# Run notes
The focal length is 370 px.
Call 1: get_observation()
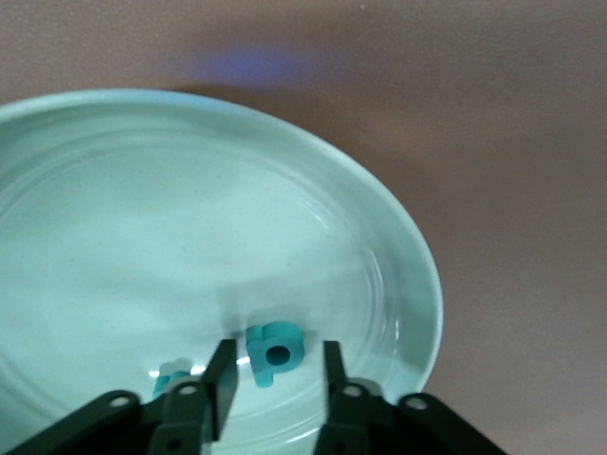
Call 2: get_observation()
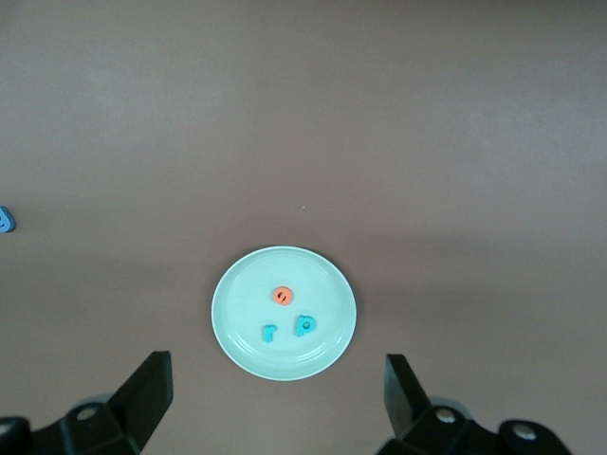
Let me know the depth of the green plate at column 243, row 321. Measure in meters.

0.522 metres

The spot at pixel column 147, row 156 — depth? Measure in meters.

0.482 metres

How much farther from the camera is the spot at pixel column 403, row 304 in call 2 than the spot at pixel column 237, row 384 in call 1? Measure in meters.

0.362 metres

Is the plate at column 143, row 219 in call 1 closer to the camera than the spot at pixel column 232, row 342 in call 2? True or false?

true

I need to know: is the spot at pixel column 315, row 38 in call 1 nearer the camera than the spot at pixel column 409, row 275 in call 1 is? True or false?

true

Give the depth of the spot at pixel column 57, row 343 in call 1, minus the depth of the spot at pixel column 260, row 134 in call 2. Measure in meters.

-0.328 metres

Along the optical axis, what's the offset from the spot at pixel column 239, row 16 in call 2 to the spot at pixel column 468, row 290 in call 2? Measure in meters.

0.072 metres

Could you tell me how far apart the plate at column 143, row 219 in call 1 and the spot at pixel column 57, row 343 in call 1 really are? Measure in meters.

0.071 metres

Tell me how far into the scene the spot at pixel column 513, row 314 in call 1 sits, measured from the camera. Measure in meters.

0.176 metres

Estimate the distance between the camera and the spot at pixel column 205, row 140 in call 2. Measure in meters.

0.478 metres

